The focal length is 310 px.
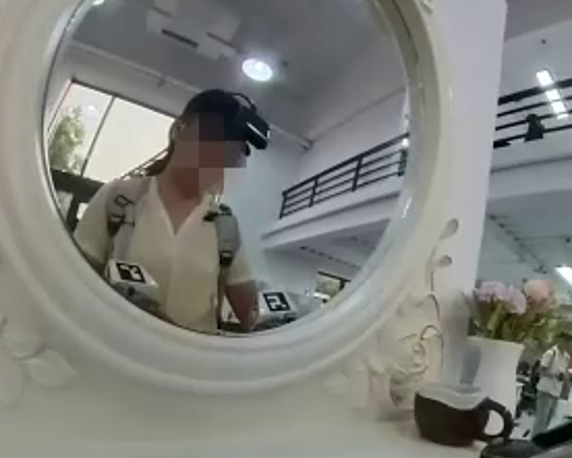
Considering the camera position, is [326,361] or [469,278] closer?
[326,361]

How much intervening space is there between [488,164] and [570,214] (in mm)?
2862

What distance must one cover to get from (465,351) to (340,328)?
0.281 meters

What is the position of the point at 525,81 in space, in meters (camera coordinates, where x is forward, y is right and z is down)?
(2.683, 2.218, -1.738)

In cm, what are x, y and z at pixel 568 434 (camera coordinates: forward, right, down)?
(15.6, 24.1, 17.2)

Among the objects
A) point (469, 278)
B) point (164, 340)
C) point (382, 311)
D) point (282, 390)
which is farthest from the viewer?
point (469, 278)

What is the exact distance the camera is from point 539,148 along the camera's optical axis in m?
2.184

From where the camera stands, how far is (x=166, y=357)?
25.6 centimetres

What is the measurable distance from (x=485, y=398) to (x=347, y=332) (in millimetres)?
185

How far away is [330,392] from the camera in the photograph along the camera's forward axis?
32.8 cm

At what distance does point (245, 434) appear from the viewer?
0.919 ft

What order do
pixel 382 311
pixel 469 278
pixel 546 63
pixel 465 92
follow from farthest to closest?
1. pixel 546 63
2. pixel 465 92
3. pixel 469 278
4. pixel 382 311

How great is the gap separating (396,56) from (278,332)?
0.489 meters

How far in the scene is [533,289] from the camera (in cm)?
39.4

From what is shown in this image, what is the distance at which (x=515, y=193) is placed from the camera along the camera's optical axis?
2.323 metres

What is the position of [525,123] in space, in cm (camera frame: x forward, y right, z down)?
(266.3, 223.6, -126.9)

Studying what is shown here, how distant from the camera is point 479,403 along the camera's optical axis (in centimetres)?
26.4

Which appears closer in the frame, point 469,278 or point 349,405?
point 349,405

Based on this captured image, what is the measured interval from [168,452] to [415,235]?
0.378m

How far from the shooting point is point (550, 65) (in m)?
2.428

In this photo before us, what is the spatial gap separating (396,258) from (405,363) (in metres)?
0.145

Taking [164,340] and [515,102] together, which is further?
[515,102]

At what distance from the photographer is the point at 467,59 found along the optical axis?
58.0 centimetres
